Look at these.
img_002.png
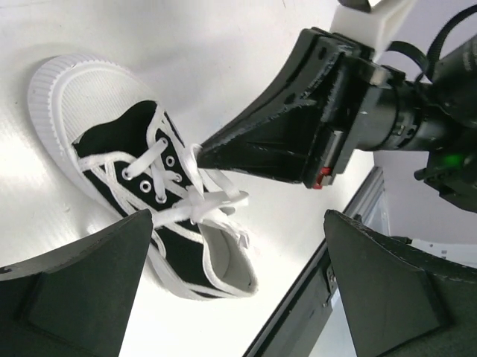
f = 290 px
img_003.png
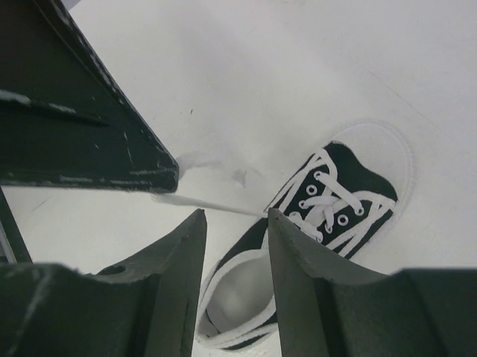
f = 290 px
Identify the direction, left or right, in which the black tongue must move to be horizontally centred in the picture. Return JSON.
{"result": "left"}
